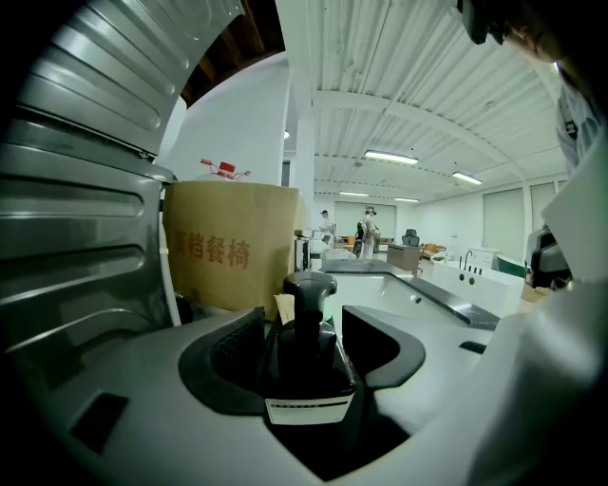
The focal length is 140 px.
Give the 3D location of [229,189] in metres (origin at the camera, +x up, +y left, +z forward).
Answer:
(0.166, 0.244, 0.425)

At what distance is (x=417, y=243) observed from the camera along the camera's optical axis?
10.364 feet

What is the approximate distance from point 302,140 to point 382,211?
489.8 cm

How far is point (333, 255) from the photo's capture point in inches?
54.41

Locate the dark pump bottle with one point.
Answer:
(305, 365)

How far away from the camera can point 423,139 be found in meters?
1.987

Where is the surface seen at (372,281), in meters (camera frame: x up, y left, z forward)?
(-0.175, -0.289, 0.557)

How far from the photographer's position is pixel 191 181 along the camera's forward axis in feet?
1.419

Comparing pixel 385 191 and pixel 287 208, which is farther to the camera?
pixel 385 191

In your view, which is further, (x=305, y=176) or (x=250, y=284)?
(x=305, y=176)

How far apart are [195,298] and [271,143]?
111.5 centimetres

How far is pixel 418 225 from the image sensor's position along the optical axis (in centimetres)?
536.2

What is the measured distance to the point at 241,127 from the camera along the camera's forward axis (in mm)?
969

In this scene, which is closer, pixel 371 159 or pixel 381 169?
pixel 371 159

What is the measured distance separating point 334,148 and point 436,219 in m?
5.003

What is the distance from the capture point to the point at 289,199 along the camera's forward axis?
0.433m

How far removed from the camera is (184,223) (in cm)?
44.4

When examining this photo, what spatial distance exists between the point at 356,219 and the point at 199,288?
18.687 ft
